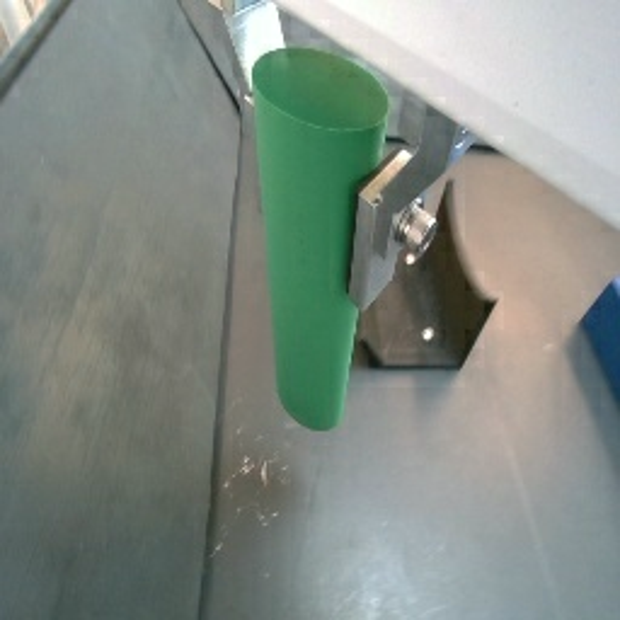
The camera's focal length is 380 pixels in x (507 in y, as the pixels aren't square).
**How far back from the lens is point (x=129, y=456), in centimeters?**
About 23.8 cm.

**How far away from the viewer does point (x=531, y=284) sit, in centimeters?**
About 41.9 cm.

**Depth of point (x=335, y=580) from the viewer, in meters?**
About 0.262 m.

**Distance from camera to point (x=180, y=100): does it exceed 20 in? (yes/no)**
No.

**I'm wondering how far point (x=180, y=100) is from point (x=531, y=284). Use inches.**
About 16.7 in.

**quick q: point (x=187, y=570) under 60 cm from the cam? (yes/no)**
Yes.

